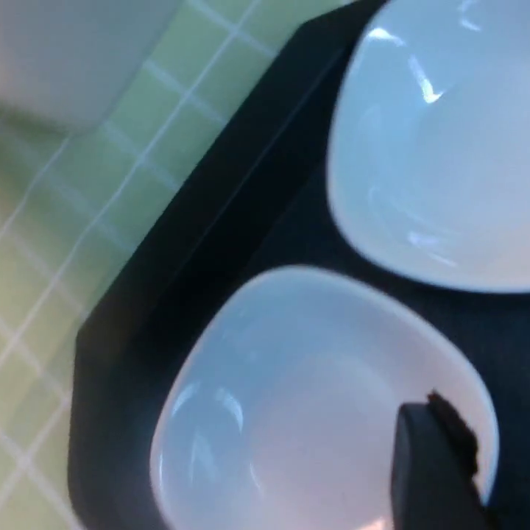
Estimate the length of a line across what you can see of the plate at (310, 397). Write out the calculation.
Real size ≈ 13.3 cm
Opposite edges: (167, 397), (490, 397)
Size in the image = 490 − 167 = 323 px
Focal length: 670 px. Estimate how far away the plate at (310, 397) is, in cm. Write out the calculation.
Depth = focal length × real size / size in the image = 670 × 13.3 / 323 = 27.6 cm
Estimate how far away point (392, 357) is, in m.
0.259
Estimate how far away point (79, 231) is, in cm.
35.8
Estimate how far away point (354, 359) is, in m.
0.267
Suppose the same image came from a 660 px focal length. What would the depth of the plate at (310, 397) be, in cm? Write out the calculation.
Depth = focal length × real size / size in the image = 660 × 13.3 / 323 = 27.2 cm
